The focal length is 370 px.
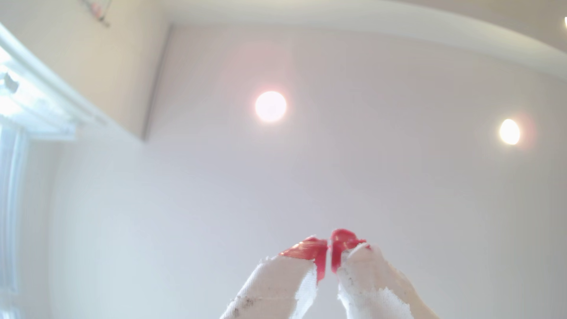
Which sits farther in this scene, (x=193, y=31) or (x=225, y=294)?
(x=193, y=31)

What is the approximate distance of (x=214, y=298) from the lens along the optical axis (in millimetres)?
962

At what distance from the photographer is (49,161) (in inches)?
41.26

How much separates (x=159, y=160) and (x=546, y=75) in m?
1.492

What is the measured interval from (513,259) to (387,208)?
497 millimetres

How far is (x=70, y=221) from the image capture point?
39.71 inches

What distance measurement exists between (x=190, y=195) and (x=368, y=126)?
0.559 metres

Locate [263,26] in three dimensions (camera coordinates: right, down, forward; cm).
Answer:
(-11.2, -46.8, 112.7)

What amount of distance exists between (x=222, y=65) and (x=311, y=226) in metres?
0.571

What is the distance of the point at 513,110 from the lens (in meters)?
1.067

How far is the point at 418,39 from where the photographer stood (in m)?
1.113

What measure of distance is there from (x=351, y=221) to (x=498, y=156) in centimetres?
54.8

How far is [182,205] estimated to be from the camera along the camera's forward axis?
1016mm

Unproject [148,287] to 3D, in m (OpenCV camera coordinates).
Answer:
(-0.455, 0.368, 0.971)

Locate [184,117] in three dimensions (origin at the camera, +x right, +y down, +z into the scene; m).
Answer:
(-0.347, -0.153, 1.067)

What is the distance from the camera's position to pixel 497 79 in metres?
1.091

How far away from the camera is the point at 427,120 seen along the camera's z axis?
3.468ft

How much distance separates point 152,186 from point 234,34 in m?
0.557

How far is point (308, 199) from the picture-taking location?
1.016 metres
